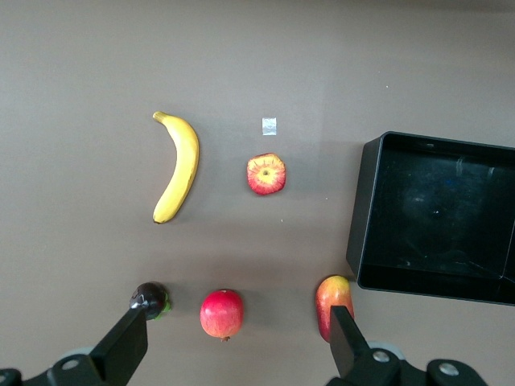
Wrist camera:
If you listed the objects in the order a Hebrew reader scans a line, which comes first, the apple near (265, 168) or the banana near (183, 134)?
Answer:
the apple
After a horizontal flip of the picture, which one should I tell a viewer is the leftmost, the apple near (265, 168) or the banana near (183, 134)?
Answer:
the apple
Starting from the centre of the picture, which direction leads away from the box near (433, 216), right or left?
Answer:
left
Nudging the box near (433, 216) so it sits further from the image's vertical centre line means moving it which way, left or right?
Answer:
right
